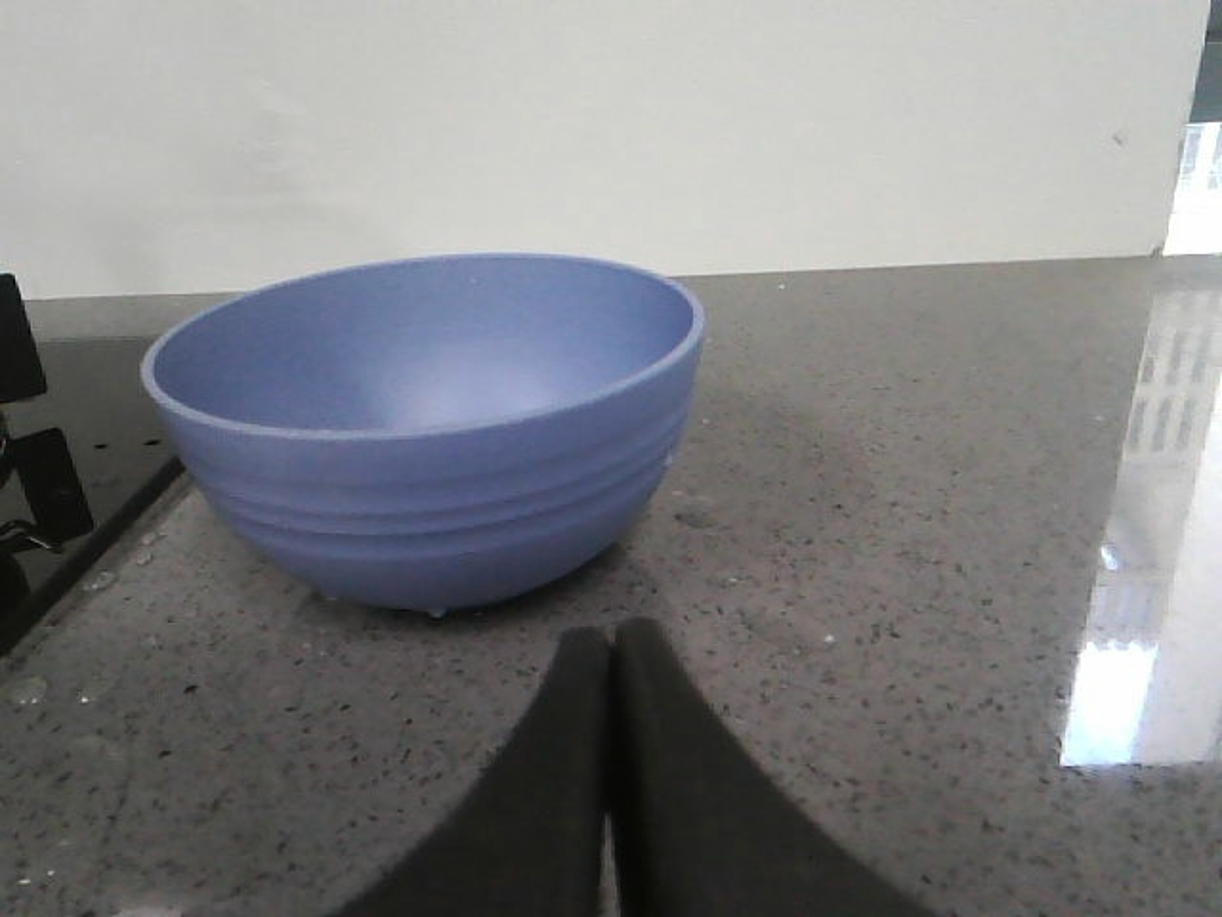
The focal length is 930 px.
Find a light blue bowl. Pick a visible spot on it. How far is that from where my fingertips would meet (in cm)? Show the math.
Where the fingertips would meet: pixel (623, 692), depth ≈ 11.7 cm
Light blue bowl: pixel (430, 434), depth ≈ 19.1 cm
Forward = object depth − fingertip depth = 19.1 − 11.7 = 7.4 cm
Right of the fingertips ≈ -3.9 cm
Down from the fingertips ≈ -3.3 cm
Total distance = √(forward² + right² + down²) = √(7.4² + (-3.9)² + (-3.3)²) = 9.0 cm
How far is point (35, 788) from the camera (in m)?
0.21
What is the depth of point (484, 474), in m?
0.20
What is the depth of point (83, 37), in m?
0.52
